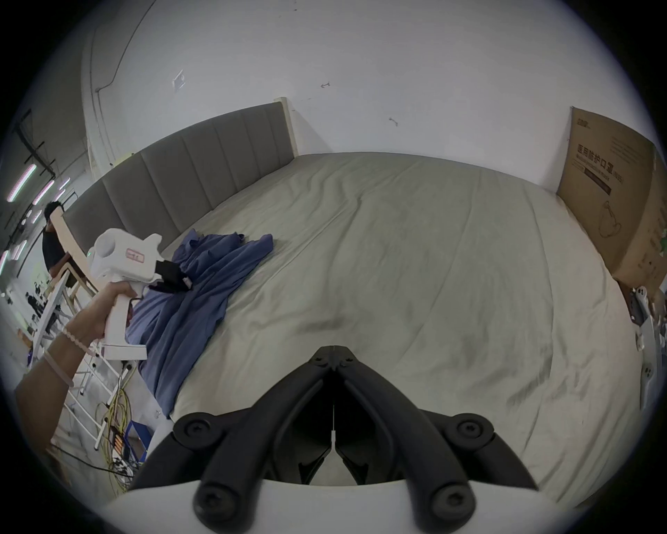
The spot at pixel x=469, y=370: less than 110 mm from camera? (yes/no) no
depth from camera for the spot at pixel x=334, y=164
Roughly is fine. The camera is 778 mm from the spot at pixel x=334, y=164.
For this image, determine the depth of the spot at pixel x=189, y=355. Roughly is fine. It's roughly 236 mm from the lens.
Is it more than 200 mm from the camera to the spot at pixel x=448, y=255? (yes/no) yes
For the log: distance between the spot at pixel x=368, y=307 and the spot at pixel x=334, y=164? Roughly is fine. The distance is about 709 mm.
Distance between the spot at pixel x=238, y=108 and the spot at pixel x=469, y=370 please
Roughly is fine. I get 1640 mm.
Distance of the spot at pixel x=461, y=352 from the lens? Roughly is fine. Close to 203 mm.
